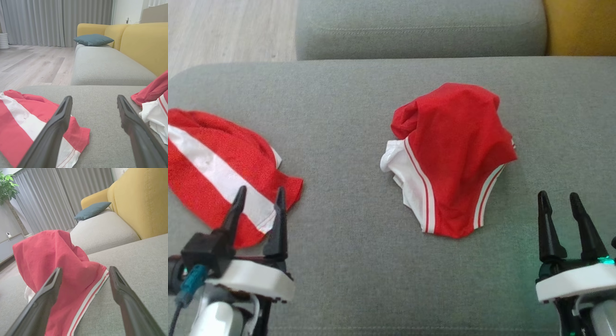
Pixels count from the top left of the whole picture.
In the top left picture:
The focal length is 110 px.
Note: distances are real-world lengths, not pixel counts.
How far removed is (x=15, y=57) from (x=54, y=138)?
2585 millimetres

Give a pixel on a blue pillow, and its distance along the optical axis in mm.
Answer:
(93,39), 1668 mm

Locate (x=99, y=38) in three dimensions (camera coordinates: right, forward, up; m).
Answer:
(0.239, 1.723, 0.692)

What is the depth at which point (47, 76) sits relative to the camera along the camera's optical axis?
4.929ft

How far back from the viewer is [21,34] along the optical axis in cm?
351.5

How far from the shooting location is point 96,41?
164.4cm

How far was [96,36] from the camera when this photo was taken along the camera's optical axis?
1791 mm

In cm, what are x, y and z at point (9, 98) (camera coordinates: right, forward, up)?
(-18.7, 30.0, -3.8)

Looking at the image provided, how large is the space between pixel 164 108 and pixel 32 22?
156.63 inches

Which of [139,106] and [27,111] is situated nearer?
[27,111]

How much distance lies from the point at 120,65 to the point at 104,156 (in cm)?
66.9

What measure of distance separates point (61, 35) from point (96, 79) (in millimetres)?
3287

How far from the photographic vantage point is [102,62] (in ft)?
2.715

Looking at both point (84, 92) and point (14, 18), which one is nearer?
point (84, 92)

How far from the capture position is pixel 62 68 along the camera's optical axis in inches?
71.67

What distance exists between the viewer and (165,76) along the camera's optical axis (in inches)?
9.28

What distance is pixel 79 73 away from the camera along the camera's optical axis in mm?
696
